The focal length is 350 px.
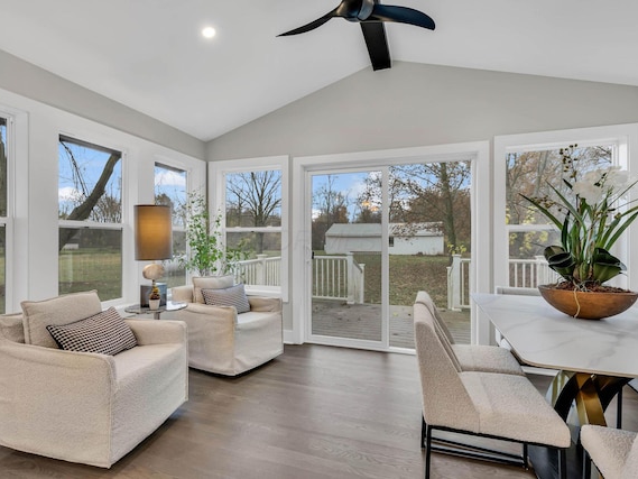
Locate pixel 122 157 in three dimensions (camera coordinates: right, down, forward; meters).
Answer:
(-1.94, -0.81, 3.35)

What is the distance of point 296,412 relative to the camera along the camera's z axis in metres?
2.44

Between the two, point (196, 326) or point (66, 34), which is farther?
point (196, 326)

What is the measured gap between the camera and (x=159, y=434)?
2.14 meters

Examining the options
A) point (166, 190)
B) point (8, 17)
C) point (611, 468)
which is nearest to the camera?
point (611, 468)

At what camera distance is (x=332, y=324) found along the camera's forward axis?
4.09 metres

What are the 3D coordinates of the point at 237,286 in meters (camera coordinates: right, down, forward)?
(-0.86, 0.49, 3.61)

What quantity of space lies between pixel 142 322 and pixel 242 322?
2.92ft

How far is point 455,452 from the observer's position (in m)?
2.00

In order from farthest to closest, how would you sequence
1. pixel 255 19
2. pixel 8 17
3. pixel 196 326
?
pixel 196 326 → pixel 255 19 → pixel 8 17

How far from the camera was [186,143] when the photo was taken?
406 cm

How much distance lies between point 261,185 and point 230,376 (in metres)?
2.27

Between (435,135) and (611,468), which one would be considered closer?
(611,468)

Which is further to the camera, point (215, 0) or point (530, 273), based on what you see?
point (530, 273)

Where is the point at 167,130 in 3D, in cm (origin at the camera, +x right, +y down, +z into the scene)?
(-167, -120, 375)

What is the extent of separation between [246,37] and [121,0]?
928 millimetres

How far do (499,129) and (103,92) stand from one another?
11.9 ft

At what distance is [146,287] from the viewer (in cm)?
286

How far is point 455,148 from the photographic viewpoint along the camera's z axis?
3.51 m

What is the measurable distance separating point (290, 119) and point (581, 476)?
12.5 feet

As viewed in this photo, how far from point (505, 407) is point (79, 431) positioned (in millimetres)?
2091

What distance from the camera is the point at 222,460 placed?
74.8 inches

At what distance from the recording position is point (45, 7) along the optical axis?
6.68 feet
